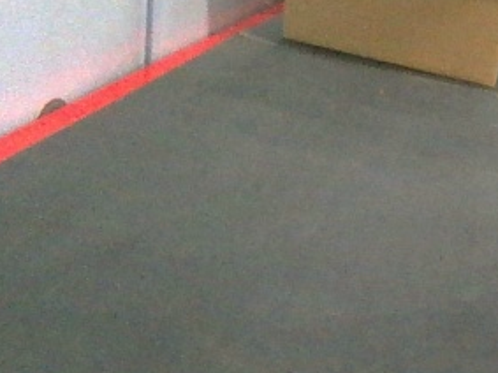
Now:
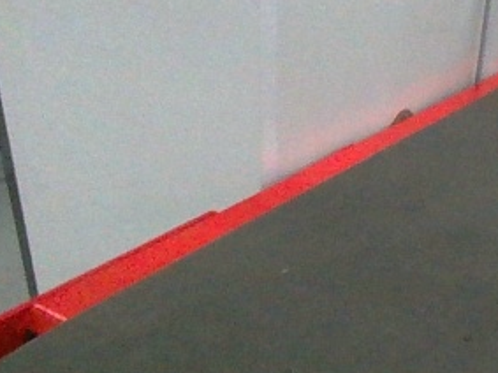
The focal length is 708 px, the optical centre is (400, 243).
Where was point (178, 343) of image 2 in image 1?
out of view
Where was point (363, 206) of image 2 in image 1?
out of view
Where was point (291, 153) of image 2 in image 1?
out of view
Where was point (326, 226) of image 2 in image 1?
out of view
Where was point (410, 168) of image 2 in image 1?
[57, 171]
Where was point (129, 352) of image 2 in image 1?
out of view
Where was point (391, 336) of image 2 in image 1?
out of view
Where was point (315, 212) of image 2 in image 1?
out of view
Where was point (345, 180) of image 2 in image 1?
out of view
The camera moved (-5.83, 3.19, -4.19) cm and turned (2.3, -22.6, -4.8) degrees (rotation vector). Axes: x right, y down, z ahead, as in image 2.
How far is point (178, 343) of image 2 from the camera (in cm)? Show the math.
Match in image 1: out of view, so can't triangulate
Estimated depth ≈ 56.0 cm
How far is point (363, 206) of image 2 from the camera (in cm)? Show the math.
Match in image 1: out of view, so can't triangulate
Estimated depth ≈ 80.4 cm
